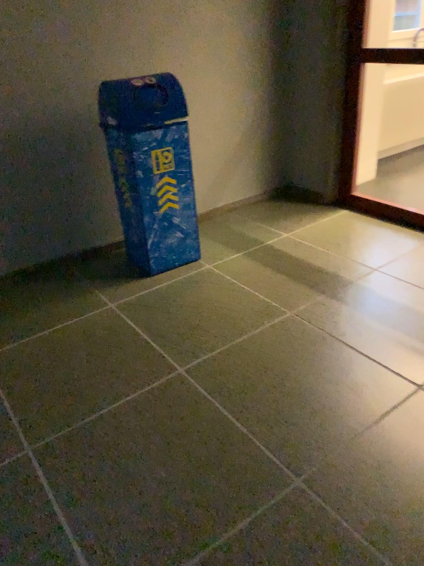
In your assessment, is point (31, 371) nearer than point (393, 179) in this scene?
Yes

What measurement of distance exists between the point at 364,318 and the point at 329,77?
1914 mm

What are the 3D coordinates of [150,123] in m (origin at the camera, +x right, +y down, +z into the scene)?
(-0.33, -0.82, 2.51)

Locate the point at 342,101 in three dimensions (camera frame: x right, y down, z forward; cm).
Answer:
(94, -125, 334)

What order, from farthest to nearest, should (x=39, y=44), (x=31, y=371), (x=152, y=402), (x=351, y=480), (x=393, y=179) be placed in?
1. (x=393, y=179)
2. (x=39, y=44)
3. (x=31, y=371)
4. (x=152, y=402)
5. (x=351, y=480)

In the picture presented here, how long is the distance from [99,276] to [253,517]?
184 centimetres

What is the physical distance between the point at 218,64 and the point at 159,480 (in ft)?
8.95

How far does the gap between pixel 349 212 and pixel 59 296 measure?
2184mm

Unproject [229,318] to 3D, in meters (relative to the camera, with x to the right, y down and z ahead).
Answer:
(0.10, 0.21, 2.40)

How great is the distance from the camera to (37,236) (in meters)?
2.93

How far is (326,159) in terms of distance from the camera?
359 centimetres

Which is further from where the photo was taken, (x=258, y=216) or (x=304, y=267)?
(x=258, y=216)

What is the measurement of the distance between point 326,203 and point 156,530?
2874 millimetres

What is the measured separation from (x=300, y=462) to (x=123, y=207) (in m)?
1.84

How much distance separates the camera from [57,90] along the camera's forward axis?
2686mm

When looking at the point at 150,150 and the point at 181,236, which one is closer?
the point at 150,150

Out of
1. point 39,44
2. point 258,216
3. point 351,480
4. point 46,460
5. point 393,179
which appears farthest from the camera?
point 393,179

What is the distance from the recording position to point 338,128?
3438mm

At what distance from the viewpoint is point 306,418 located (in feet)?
5.84

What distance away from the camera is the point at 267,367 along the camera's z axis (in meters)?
2.05

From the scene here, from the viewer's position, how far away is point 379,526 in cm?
138

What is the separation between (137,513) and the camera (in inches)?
58.4

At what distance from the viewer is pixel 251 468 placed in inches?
63.0
